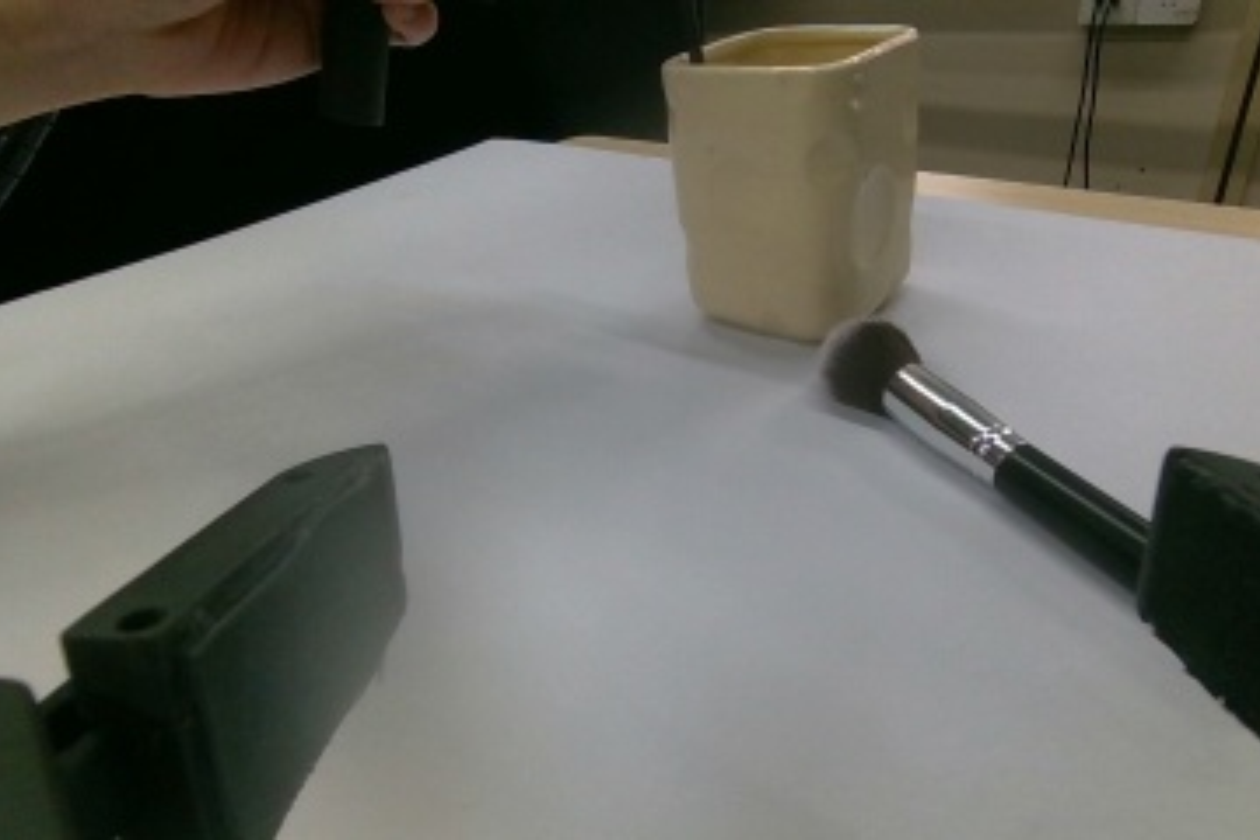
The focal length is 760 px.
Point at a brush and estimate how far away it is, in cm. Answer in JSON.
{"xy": [883, 383], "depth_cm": 25.9}
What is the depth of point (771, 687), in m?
0.184
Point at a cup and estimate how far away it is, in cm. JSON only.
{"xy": [796, 99], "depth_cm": 25.8}
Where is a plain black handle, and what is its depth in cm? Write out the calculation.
Pixel: (1051, 495)
Edges: (1062, 535), (1098, 487)
Size in the image = sqrt((1098 - 1062)^2 + (535 - 487)^2) = 60 px
Actual size ≈ 1.6 cm
Distance from the camera = focal length * actual size / size in the image = 760 * 1.6 / 60 = 20.3 cm
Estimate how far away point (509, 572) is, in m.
0.228
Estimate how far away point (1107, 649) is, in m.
0.182
